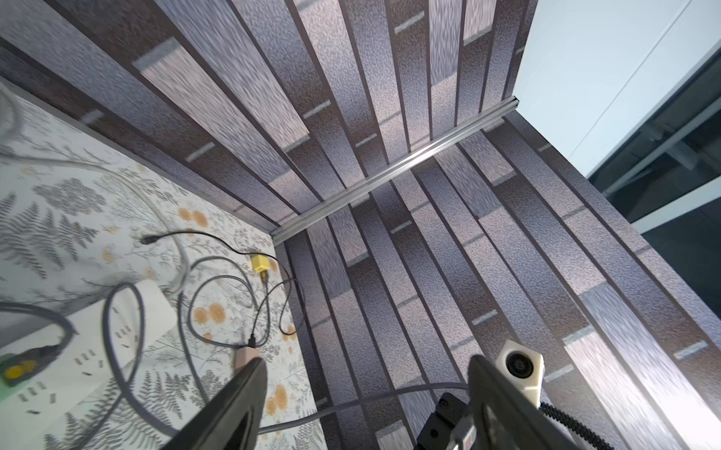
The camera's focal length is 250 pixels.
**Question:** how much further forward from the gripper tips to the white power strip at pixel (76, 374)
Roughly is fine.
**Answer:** ~9 cm

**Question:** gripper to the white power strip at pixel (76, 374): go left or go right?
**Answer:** Left

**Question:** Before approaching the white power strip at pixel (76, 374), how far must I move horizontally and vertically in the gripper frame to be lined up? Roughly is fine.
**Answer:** Left: 28 cm, then down: 14 cm

